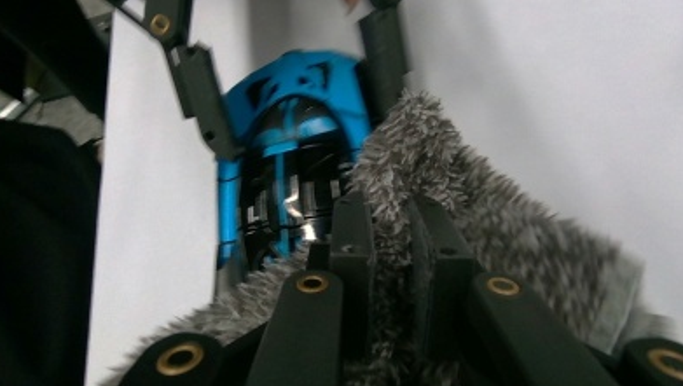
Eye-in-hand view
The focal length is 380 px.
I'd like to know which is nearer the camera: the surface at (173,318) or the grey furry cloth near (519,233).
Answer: The grey furry cloth near (519,233).
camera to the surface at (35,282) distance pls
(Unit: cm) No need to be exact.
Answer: About 23 cm.
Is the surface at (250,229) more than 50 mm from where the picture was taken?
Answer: Yes.
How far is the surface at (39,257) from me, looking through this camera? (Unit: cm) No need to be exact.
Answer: About 24 cm.
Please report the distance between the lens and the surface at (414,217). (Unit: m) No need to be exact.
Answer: About 0.09 m.
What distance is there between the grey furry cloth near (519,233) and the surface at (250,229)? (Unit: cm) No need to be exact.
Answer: About 8 cm.
